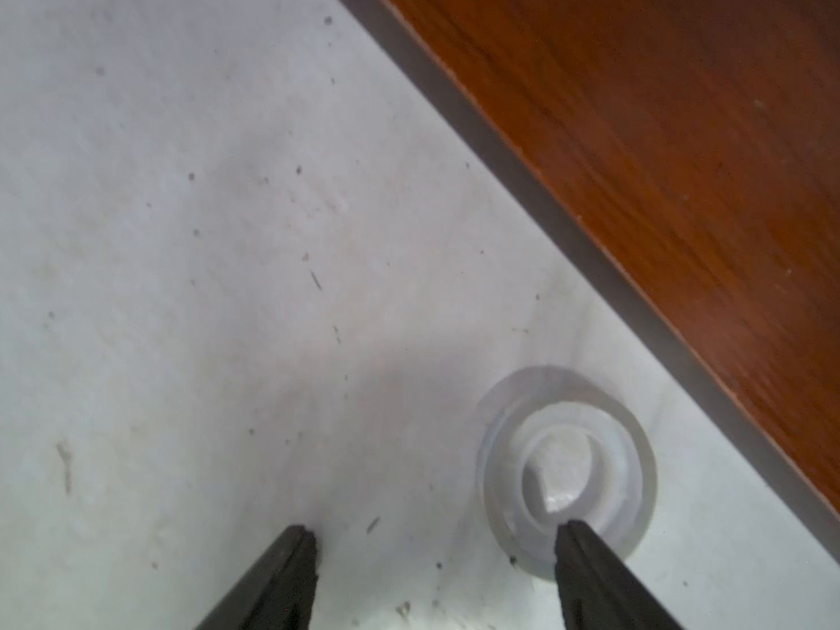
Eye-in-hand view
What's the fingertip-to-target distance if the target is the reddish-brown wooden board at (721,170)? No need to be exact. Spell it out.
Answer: Eleven centimetres
